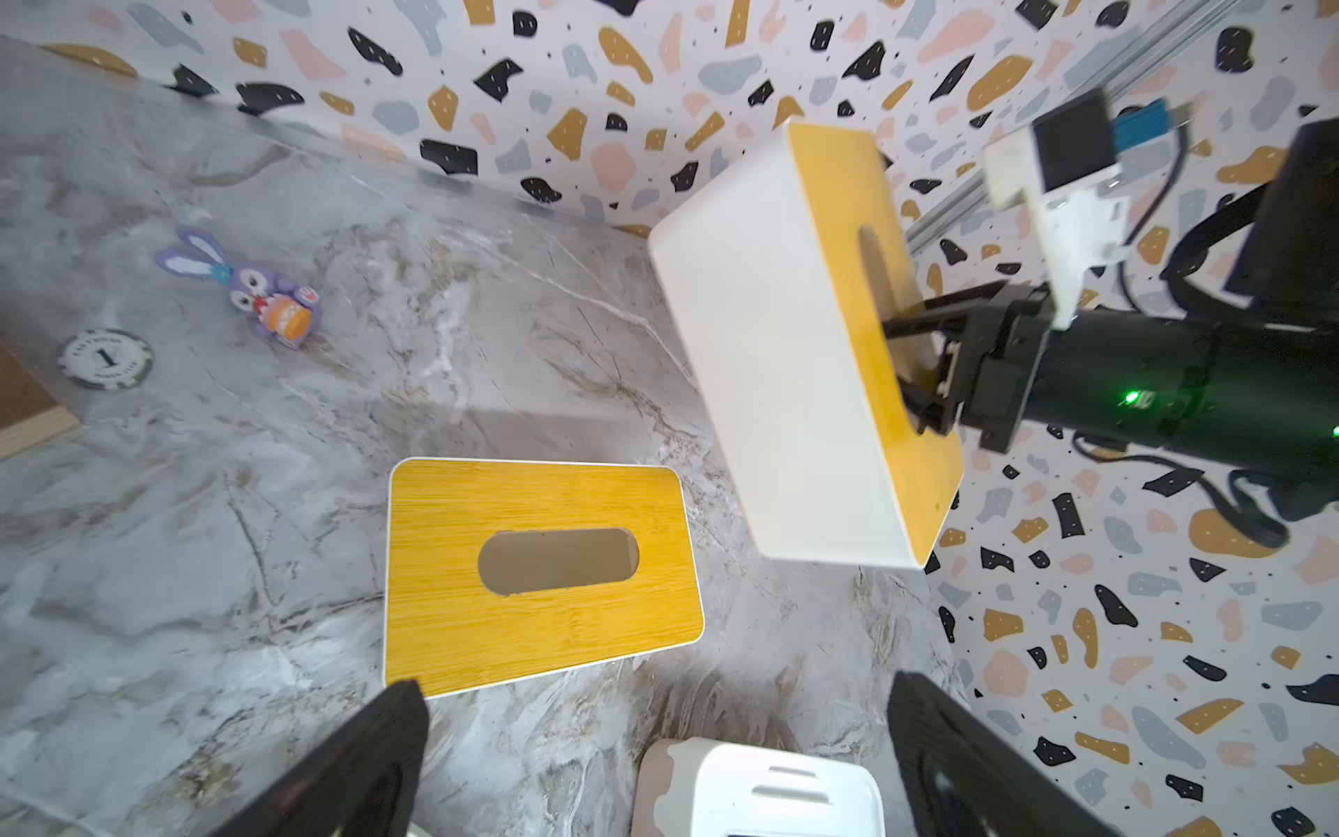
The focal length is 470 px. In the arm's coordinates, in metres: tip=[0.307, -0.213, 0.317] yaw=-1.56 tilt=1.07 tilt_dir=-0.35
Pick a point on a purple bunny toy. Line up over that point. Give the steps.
Purple bunny toy: pixel (286, 303)
Spot straight below the gripper: (428, 707)
Error right in the picture ≈ -0.150 m
Error up in the picture ≈ 0.237 m
Picture right, in the arm's axes = (cos(yaw), sin(yaw)) = (cos(-1.56), sin(-1.56)) = (0.011, -1.000)
Picture up, in the arm's axes = (-sin(yaw), cos(yaw)) = (1.000, 0.011)
Move = error right × picture right + error up × picture up = -0.150 × (0.011, -1.000) + 0.237 × (1.000, 0.011) = (0.235, 0.153) m
Target = tip + move = (0.307, -0.213) + (0.235, 0.153) = (0.542, -0.060) m
Distance to move = √(0.235² + 0.153²) = 0.280 m
Already lined up (within 0.02 m)? 0.280 ≥ 0.02, so no
